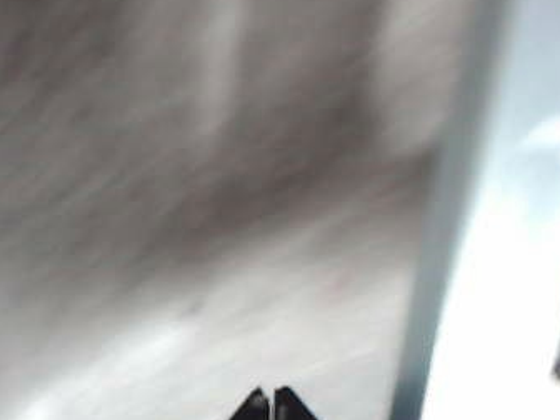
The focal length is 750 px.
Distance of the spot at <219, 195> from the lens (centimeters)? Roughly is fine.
14cm
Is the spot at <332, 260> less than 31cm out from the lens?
yep
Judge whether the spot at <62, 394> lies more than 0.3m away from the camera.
nope
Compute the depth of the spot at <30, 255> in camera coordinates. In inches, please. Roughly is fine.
5in
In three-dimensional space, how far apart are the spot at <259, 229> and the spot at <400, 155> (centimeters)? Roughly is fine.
4cm
